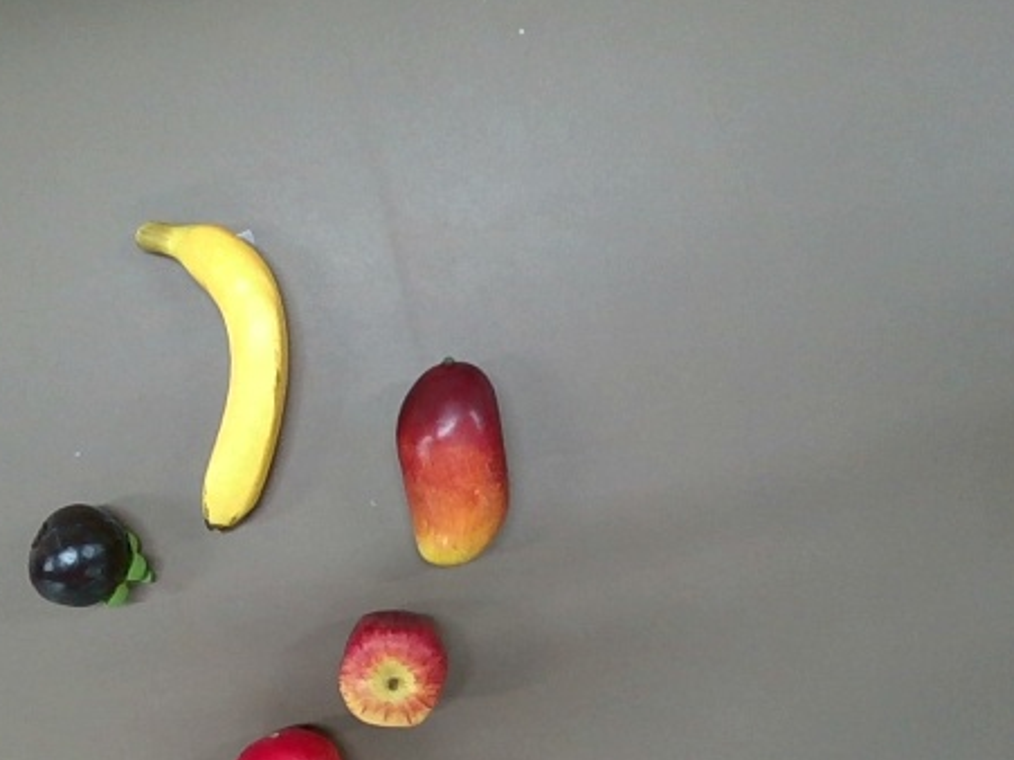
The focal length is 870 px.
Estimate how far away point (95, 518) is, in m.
0.532
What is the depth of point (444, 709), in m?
0.582
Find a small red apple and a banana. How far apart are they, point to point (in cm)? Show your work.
Small red apple: at (394, 659), depth ≈ 51.1 cm
Banana: at (230, 270), depth ≈ 51.3 cm
Gap in the image plane ≈ 24.8 cm
Depth gap = 51.3 - 51.1 = 0.2 cm
Straight-line distance = √(gap in the image plane² + depth gap²) = √(24.8² + 0.2²) = 24.8 cm
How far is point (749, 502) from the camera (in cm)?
55.5
